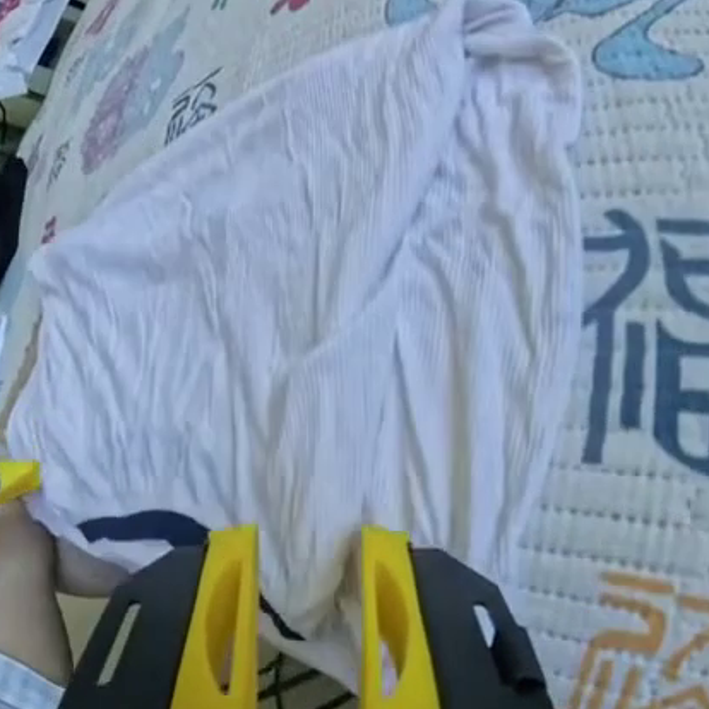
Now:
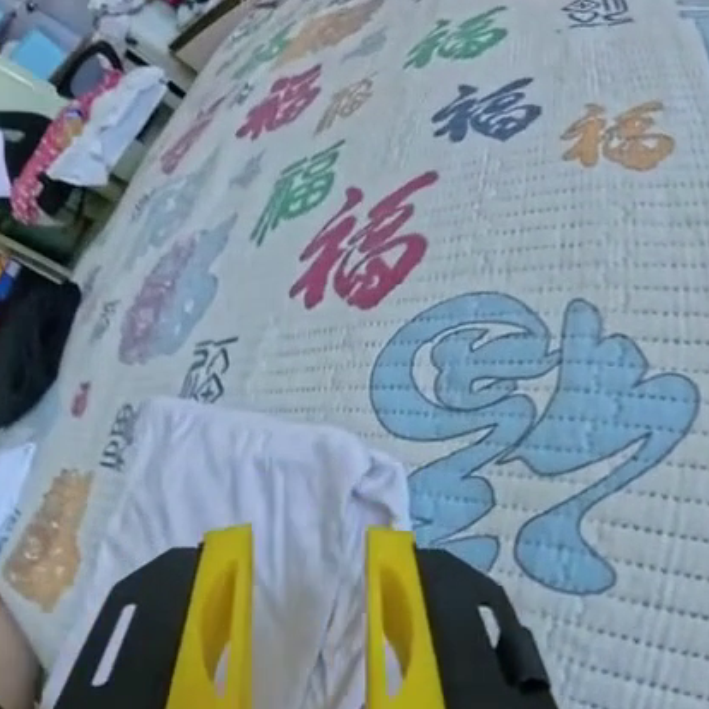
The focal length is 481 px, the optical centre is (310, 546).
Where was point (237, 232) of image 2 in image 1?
[194, 15]
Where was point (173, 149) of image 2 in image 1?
[98, 17]
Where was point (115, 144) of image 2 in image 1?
[29, 54]
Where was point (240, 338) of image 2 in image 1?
[224, 66]
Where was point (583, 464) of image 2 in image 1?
[625, 3]
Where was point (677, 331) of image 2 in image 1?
out of view
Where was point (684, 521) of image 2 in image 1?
out of view
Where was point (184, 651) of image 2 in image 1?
moved
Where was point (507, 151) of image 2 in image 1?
out of view
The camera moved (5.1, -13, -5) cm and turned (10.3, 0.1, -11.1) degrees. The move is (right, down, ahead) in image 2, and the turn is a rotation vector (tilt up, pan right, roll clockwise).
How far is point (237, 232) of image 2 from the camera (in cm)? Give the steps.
In image 1: (194, 15)
Lens distortion: too large to triangulate
Estimated depth ≈ 38.0 cm
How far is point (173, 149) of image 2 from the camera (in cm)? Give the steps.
In image 1: (98, 17)
Lens distortion: too large to triangulate
Estimated depth ≈ 63.6 cm
